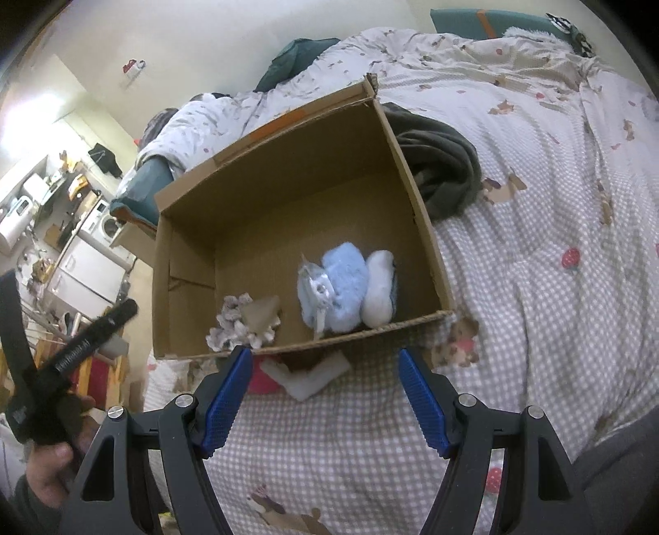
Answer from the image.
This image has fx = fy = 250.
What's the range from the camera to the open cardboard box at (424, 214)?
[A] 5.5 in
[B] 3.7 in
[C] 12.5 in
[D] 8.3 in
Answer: [A] 5.5 in
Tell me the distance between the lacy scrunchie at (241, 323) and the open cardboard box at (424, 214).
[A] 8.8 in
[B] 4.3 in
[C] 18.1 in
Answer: [A] 8.8 in
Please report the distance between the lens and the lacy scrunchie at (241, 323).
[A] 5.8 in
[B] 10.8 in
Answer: [B] 10.8 in
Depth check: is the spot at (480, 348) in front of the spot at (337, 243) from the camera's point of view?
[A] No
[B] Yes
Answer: [B] Yes
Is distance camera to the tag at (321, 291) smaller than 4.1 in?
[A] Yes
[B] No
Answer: [B] No
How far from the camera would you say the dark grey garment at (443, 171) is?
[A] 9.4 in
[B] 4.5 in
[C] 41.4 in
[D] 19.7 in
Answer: [A] 9.4 in
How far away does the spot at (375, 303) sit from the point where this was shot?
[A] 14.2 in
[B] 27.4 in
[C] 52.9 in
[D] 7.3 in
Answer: [D] 7.3 in
